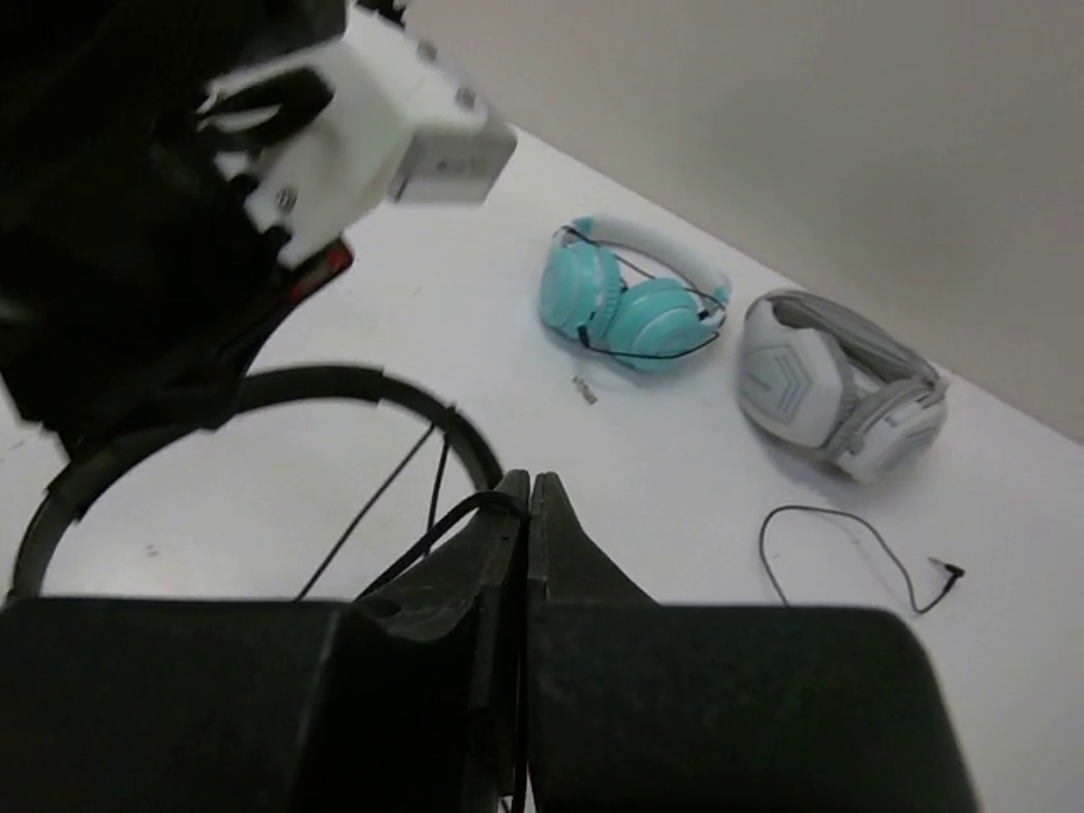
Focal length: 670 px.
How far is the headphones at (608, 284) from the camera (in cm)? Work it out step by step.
Physical span: about 16.5 cm
Opposite edges: (548, 259), (717, 330)
Span in pixels = sqrt((717 - 548)^2 + (330 - 259)^2) = 183 px
Depth = focal length * physical span / span in pixels = 670 * 16.5 / 183 = 60.4 cm
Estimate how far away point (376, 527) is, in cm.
45.1
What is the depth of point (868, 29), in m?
0.562
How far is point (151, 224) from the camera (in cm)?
16.0
